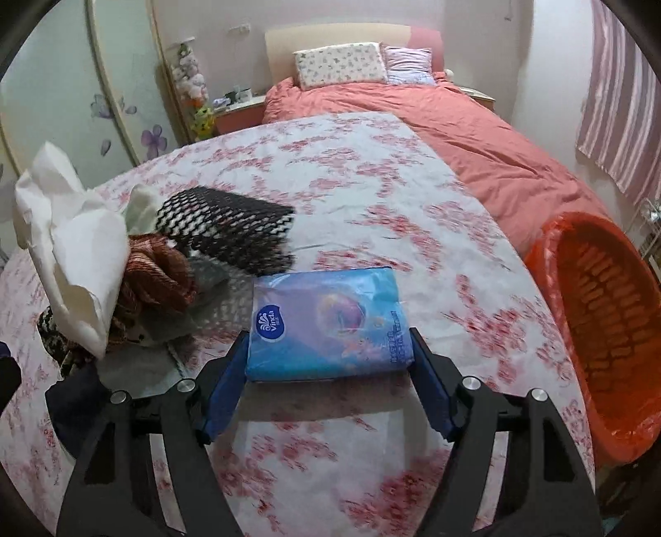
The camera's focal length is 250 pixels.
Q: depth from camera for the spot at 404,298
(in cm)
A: 14.2 cm
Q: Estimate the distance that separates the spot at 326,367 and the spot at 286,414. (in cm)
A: 3.5 cm
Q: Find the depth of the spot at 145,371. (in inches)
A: 3.9 in
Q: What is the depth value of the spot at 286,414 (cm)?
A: 10.5 cm
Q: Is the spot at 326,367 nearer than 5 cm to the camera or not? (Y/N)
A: N
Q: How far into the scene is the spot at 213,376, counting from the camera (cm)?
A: 7.9 cm
